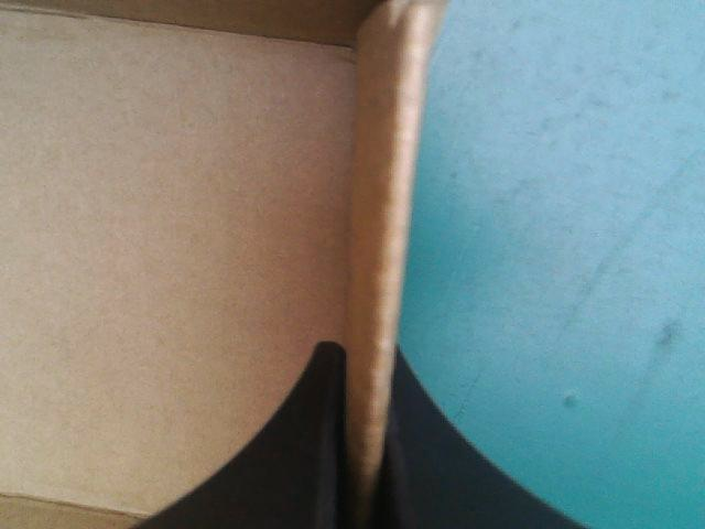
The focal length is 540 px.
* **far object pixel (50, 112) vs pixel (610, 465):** pixel (610, 465)
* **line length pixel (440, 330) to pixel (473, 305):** 1.4 centimeters
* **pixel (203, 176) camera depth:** 16.6 centimeters
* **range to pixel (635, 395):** 18.5 centimeters
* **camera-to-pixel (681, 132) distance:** 16.6 centimeters
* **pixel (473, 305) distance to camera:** 18.2 centimeters
